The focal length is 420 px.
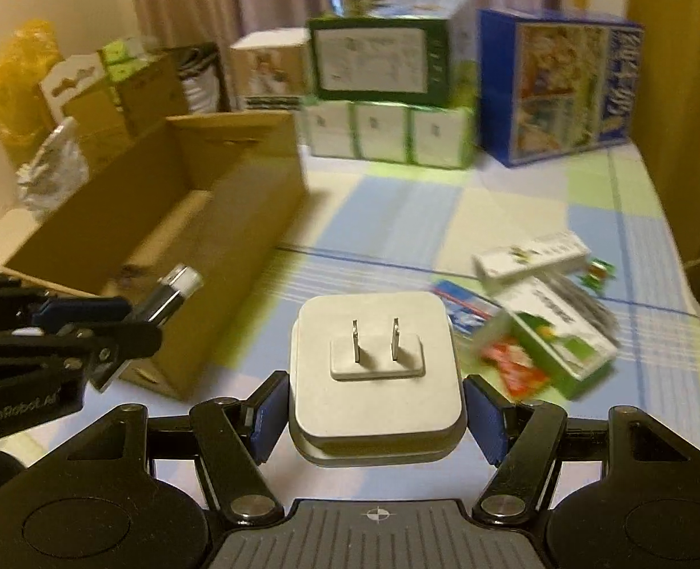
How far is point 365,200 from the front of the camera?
0.57 meters

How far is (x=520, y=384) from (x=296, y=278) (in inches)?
10.36

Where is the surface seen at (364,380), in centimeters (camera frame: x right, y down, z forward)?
(0.4, 2.9, 12.8)

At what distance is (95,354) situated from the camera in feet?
0.52

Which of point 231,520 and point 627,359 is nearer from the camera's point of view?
point 231,520

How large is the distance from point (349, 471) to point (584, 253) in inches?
12.89

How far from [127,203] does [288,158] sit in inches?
9.08

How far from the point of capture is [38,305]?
6.59 inches

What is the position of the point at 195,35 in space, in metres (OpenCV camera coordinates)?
(-0.729, -1.140, 1.647)

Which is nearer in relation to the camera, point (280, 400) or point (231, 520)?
point (231, 520)

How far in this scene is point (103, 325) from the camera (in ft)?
0.55

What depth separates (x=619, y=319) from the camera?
1.236 feet

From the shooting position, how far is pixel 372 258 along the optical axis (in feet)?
1.59

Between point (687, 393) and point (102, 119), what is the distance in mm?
1514

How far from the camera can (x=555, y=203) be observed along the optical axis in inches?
20.61

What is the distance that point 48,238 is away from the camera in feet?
1.31

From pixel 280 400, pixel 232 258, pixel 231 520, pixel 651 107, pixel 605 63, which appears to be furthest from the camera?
pixel 651 107
